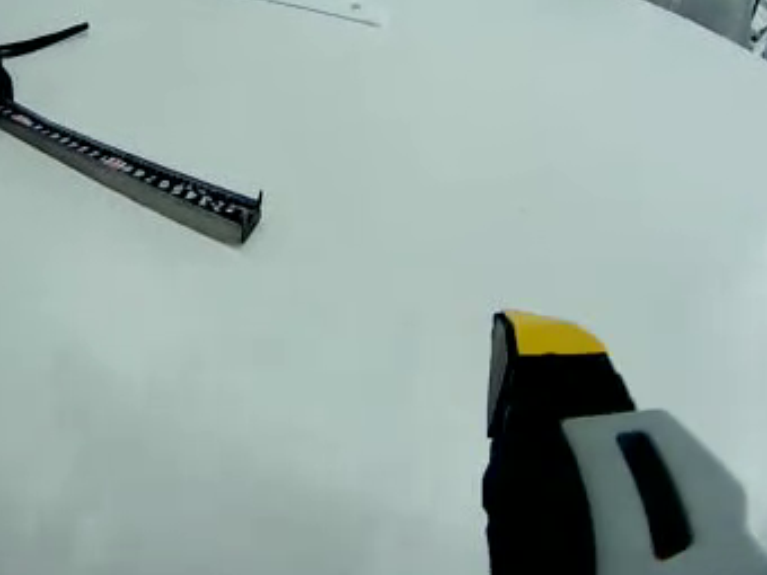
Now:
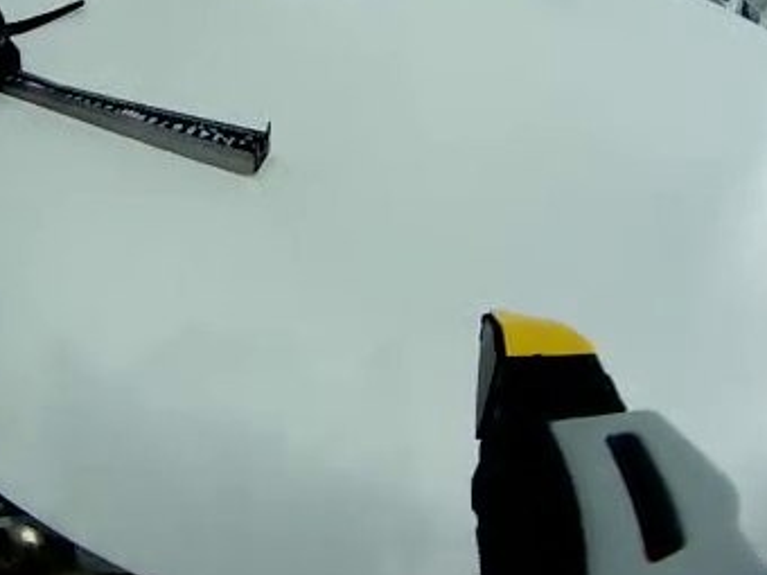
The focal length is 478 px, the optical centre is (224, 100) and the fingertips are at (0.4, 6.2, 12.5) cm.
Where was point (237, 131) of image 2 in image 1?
[227, 196]
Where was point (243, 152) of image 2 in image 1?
[231, 220]
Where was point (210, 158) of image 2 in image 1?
[196, 224]
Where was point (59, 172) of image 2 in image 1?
[37, 223]
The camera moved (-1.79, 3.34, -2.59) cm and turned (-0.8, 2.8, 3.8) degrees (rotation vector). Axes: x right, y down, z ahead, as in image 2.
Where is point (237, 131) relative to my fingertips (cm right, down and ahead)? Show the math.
Match in image 1: (227, 196)
Lens distortion: small
Corrected for the turn = (227, 196) rotated by (0.8, -2.8, -3.8) degrees = (210, 189)
Parallax in y = 189 - 131 = 58 px
Pixels from centre = 189 - 100 = 89 px
Depth = (focal length · move down - pixels from centre · move ahead) / parallax = (478 · 3.34 - 89 · (-2.59)) / 58 = (1596.52 - (-230.51)) / 58 = 1827.03 / 58 = 31.5 cm
Right of the camera = (x - centre x) · depth / focal length = (237 - 224) · 31.5 / 478 = 0.9 cm
Down from the camera = (y - centre y) · depth / focal length = (131 - 100) · 31.5 / 478 = 2.0 cm
From the fingertips = (right, down, depth) - fingertips = (0.9, 2.0, 31.5) - (0.4, 6.2, 12.5) = (0.5, -4.2, 19.0) cm
Between the fingers? no
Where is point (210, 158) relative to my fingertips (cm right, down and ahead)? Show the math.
Match in image 1: (196, 224)
Lens distortion: small
Corrected for the turn = (196, 224) rotated by (0.8, -2.8, -3.8) degrees = (181, 220)
Parallax in y = 220 - 158 = 62 px
Pixels from centre = 220 - 100 = 120 px
Depth = (focal length · move down - pixels from centre · move ahead) / parallax = (478 · 3.34 - 120 · (-2.59)) / 62 = (1596.52 - (-310.8)) / 62 = 1907.32 / 62 = 30.8 cm
Right of the camera = (x - centre x) · depth / focal length = (210 - 224) · 30.8 / 478 = -0.9 cm
Down from the camera = (y - centre y) · depth / focal length = (158 - 100) · 30.8 / 478 = 3.7 cm
From the fingertips = (right, down, depth) - fingertips = (-0.9, 3.7, 30.8) - (0.4, 6.2, 12.5) = (-1.3, -2.5, 18.3) cm
Between the fingers? no
